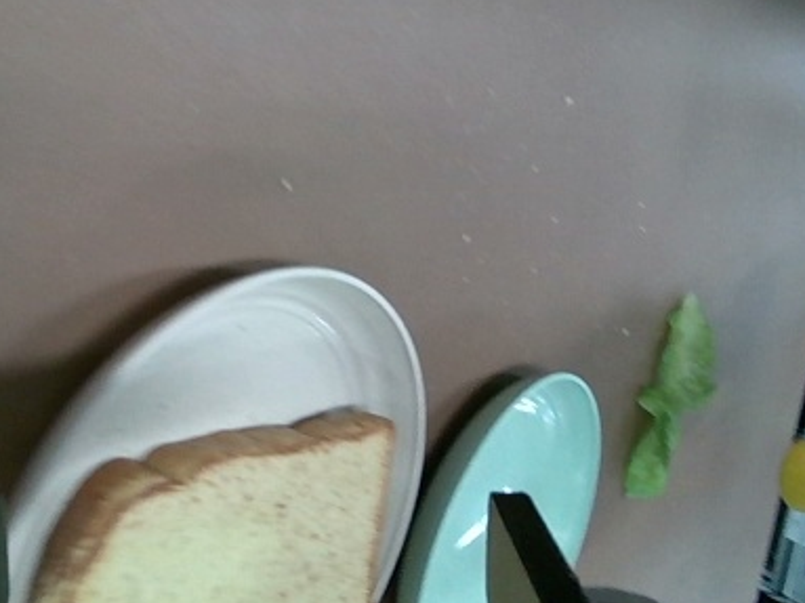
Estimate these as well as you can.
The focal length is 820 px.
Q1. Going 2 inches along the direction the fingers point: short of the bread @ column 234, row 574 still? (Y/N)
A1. Y

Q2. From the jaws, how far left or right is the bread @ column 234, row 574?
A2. 0.5 inches to the left

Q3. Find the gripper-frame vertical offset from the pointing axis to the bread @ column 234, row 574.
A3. 3.0 inches down

